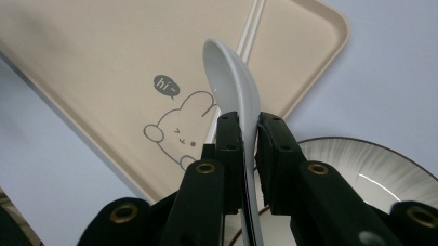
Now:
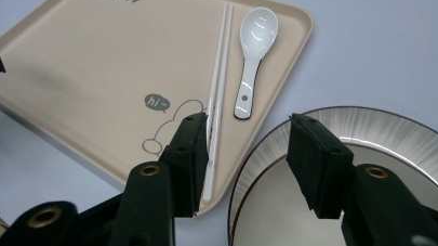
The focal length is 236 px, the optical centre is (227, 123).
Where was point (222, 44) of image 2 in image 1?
[246, 35]
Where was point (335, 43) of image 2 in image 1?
[367, 61]
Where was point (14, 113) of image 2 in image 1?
[12, 63]
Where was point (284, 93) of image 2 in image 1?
[301, 106]
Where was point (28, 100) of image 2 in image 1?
[29, 52]
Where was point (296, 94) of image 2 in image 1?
[313, 110]
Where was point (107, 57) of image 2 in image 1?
[120, 21]
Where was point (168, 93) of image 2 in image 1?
[179, 79]
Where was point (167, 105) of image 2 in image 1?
[176, 91]
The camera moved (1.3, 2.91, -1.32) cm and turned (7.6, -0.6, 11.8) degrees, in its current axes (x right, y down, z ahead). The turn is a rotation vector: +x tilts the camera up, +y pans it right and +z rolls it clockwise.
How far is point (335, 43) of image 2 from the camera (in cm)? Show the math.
In image 1: (367, 61)
Lens distortion: small
Without the rotation = (367, 61) rotated by (-7.6, 0.6, -11.8) degrees = (354, 67)
Disparity in y = 67 - 43 = 24 px
Pixels from centre = 67 - 123 = -56 px
Depth = (focal length * move down - pixels from centre * move ahead) / disparity = (236 * 2.91 - (-56) * (-1.32)) / 24 = (686.76 - 73.92) / 24 = 612.84 / 24 = 25.5 cm
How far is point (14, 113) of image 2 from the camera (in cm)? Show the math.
In image 1: (12, 63)
Lens distortion: small
Without the rotation = (12, 63) rotated by (-7.6, 0.6, -11.8) degrees = (15, 139)
Disparity in y = 139 - 113 = 26 px
Pixels from centre = 139 - 123 = 16 px
Depth = (focal length * move down - pixels from centre * move ahead) / disparity = (236 * 2.91 - 16 * (-1.32)) / 26 = (686.76 - (-21.12)) / 26 = 707.88 / 26 = 27.2 cm
